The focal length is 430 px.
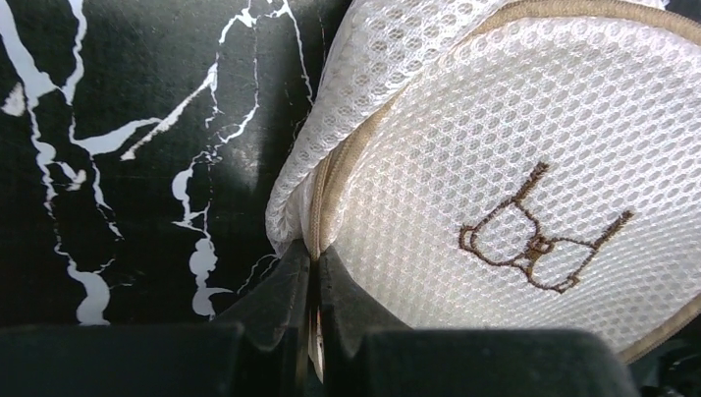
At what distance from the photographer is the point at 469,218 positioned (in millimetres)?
140

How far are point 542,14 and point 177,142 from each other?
0.104 m

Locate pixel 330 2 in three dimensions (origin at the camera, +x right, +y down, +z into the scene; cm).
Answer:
(-0.6, -5.8, 12.6)

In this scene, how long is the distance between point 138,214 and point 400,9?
0.297 ft

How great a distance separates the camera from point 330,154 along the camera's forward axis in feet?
0.394

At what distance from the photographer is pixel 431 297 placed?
154 mm

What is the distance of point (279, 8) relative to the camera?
120 mm

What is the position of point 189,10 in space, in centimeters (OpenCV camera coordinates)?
(-4.2, -4.9, 10.9)

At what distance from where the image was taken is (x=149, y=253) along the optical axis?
0.124 metres

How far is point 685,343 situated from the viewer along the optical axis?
1.179ft

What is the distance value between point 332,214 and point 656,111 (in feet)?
0.331

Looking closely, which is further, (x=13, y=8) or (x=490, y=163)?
(x=490, y=163)

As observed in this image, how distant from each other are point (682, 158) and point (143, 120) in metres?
0.163

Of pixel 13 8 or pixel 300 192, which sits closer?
pixel 13 8

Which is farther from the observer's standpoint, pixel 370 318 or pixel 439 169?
pixel 439 169

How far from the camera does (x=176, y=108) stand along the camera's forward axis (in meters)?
0.115

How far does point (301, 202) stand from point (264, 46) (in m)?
0.047

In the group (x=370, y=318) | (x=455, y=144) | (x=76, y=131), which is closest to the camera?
(x=370, y=318)

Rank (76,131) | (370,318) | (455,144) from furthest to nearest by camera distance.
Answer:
(455,144) → (76,131) → (370,318)

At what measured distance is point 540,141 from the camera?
13.1 cm

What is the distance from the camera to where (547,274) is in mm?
156

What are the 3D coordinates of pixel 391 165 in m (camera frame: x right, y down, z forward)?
(0.012, -0.010, 0.129)

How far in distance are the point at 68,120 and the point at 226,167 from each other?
43 millimetres
